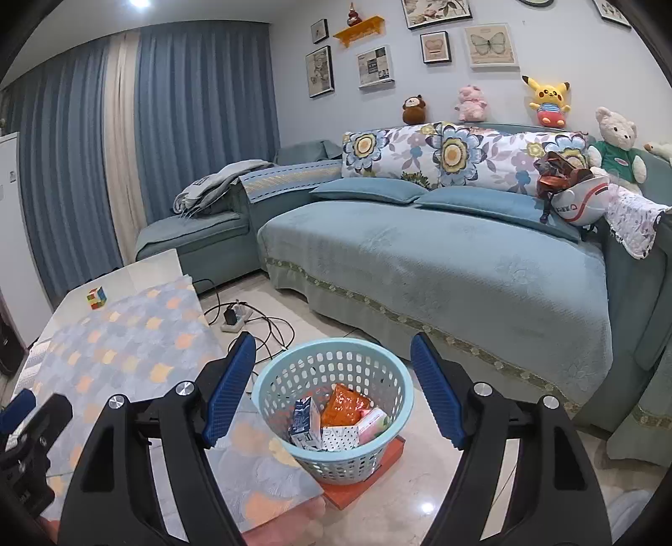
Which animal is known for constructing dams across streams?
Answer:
The beaver is known for constructing dams across streams.
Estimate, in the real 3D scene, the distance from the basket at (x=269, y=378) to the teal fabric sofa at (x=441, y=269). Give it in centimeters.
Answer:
Approximately 48.3 centimeters.
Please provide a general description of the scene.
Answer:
A robotic gripper is positioned before a perforated, light-coloured basket containing several packaged items. Behind it stands a large blue-green sofa with floral cushions and plush toys, beneath a wall of framed pictures. A table with a patterned cloth is on the left, and long curtains hang in the background.
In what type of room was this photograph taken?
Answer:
The photograph was taken in a living room.
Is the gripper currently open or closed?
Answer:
The gripper is open.
